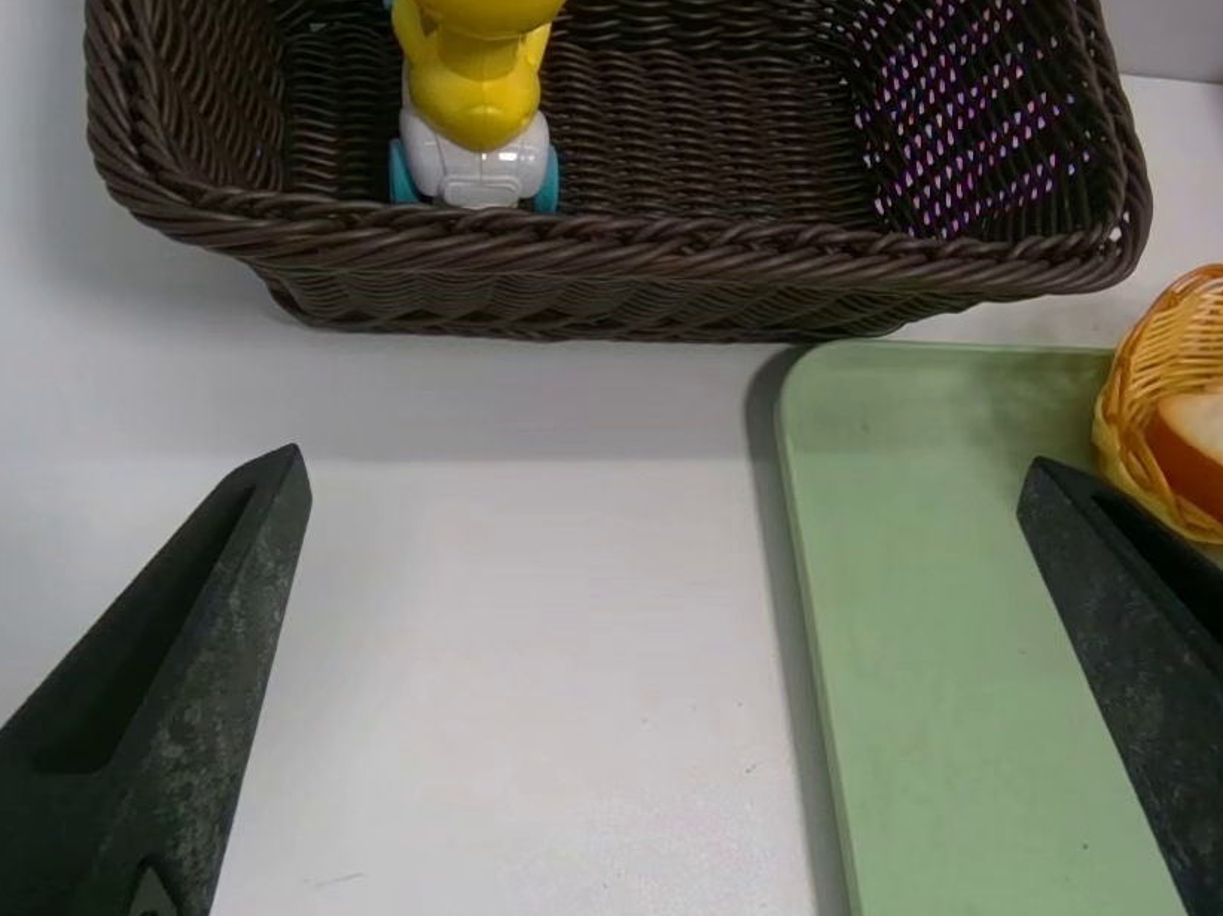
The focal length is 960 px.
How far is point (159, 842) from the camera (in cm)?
7.6
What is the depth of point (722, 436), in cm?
34.6
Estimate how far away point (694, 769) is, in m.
0.30
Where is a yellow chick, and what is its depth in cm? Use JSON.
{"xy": [478, 89], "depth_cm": 29.7}
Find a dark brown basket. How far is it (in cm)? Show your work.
Position in the image: (679, 253)
Edge pixels: (92, 156), (1143, 156)
Apparent size = 1143 - 92 = 1051 px
Physical size ≈ 29.4 cm
Distance from the camera = focal length · physical size / apparent size = 960 · 29.4 / 1051 = 26.9 cm
